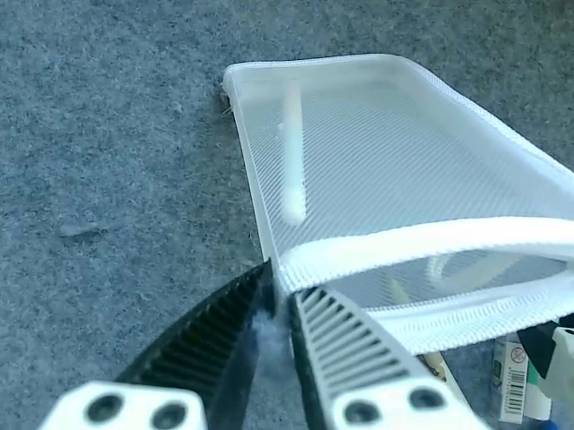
| pixel (43,393) z distance from camera | 26.4 centimeters |
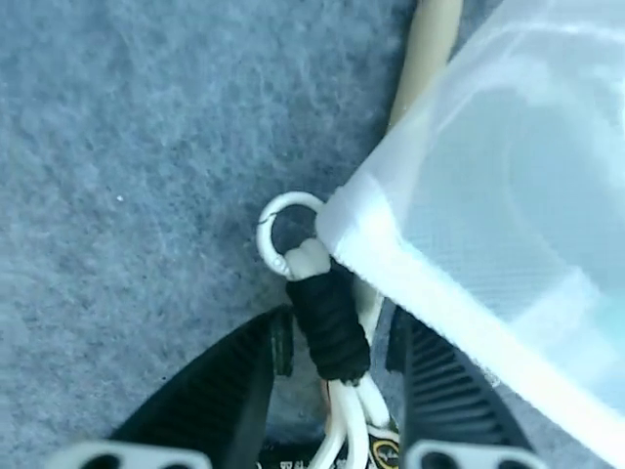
| pixel (18,337) z distance from camera | 14.1 centimeters |
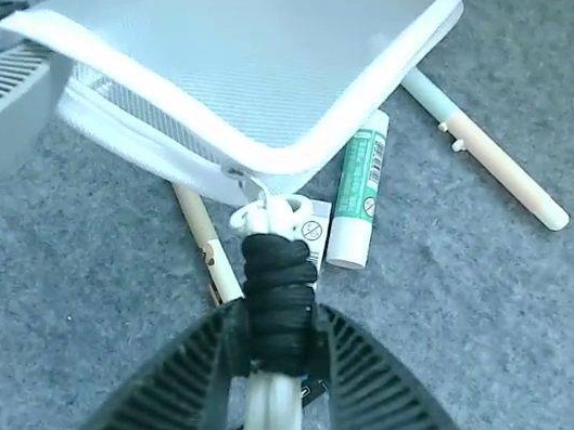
| pixel (303,303) z distance from camera | 12.1 centimeters |
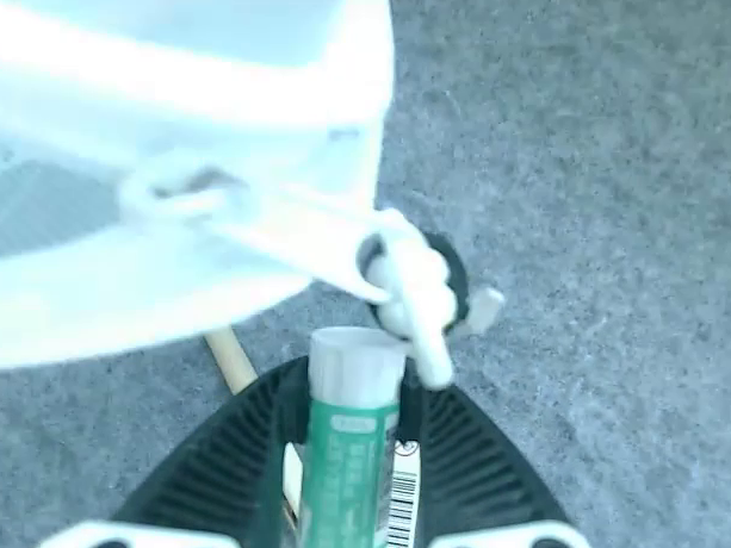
| pixel (608,330) z distance from camera | 20.2 centimeters |
